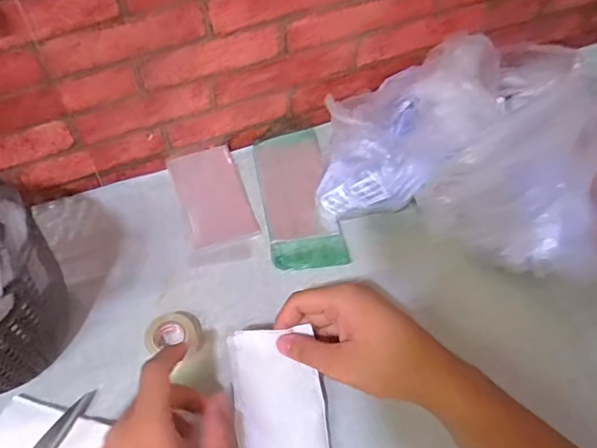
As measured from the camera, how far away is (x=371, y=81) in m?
0.588

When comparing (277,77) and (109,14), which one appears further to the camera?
(277,77)

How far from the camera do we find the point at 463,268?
0.477m

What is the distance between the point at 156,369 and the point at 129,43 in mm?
285

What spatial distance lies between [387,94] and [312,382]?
28.0 centimetres

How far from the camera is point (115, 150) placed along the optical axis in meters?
0.528

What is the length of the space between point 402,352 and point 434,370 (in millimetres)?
24

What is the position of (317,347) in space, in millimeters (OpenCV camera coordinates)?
(13, 94, 376)

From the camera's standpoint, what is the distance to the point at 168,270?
479 millimetres

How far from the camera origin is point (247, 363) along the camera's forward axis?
0.392m

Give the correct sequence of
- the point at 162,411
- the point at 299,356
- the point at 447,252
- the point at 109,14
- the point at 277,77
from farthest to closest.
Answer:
the point at 277,77, the point at 447,252, the point at 109,14, the point at 299,356, the point at 162,411

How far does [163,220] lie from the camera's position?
0.512 meters

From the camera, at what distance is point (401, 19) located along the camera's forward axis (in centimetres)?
57.4

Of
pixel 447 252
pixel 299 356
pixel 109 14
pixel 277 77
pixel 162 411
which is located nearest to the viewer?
pixel 162 411

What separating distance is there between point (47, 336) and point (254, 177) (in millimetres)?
261

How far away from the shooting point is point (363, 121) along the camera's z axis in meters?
0.483

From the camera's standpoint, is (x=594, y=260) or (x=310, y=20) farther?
(x=310, y=20)

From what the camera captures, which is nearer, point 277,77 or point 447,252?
point 447,252

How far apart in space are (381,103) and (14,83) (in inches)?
12.72

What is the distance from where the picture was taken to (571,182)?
18.03 inches

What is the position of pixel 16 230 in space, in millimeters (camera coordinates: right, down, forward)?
(-195, 6, 341)

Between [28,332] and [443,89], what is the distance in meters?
0.401

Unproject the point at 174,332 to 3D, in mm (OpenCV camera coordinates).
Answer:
(-112, 98, 442)
